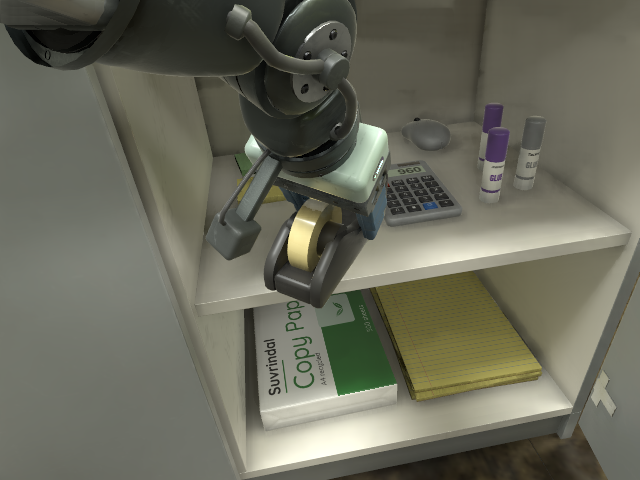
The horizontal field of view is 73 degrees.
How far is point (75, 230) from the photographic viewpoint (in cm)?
35.6

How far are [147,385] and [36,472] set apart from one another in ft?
0.657

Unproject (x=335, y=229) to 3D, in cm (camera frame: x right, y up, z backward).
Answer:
(1.3, 0.9, -36.5)

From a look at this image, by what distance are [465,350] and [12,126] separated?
0.689 meters

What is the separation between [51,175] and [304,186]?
192 mm

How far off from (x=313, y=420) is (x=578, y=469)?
0.416 meters

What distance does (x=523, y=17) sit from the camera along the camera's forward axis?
63.5 cm

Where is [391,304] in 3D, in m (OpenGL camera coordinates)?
(0.140, -0.126, -0.847)

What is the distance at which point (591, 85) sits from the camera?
52.5 centimetres

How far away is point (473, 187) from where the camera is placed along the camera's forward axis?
61.7 cm

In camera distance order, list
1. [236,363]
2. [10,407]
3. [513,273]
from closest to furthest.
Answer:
[10,407] < [236,363] < [513,273]

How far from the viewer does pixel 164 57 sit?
149 millimetres

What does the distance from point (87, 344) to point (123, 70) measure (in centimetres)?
25.9

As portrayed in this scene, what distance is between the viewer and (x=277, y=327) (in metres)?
0.782

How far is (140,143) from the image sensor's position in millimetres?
356

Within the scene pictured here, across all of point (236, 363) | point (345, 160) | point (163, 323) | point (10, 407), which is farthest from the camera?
point (236, 363)

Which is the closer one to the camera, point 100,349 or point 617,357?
point 100,349

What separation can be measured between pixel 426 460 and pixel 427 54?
681 mm

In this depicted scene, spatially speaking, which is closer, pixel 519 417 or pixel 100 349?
pixel 100 349

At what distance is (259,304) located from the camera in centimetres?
47.1

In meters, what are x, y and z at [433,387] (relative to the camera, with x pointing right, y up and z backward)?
(0.179, -0.233, -0.685)

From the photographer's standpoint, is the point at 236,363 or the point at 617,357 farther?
the point at 236,363

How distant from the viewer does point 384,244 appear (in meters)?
0.519
